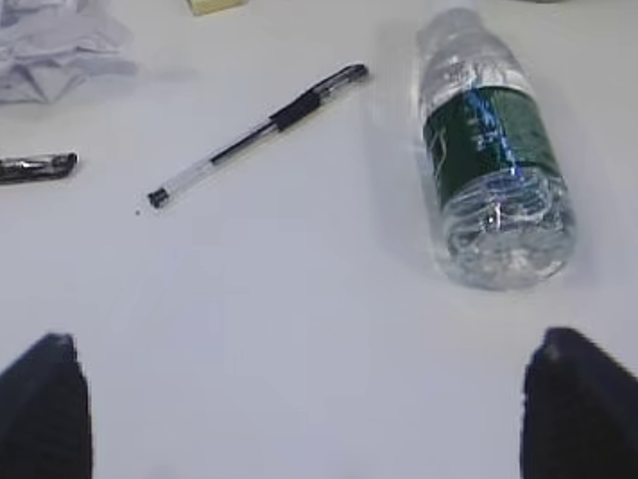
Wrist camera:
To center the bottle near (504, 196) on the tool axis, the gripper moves 9.2 cm to the right and 9.6 cm down.
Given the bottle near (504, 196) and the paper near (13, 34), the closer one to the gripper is the bottle.
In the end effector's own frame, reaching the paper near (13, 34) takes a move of 14.3 cm to the left, 5.1 cm down and 34.6 cm forward.
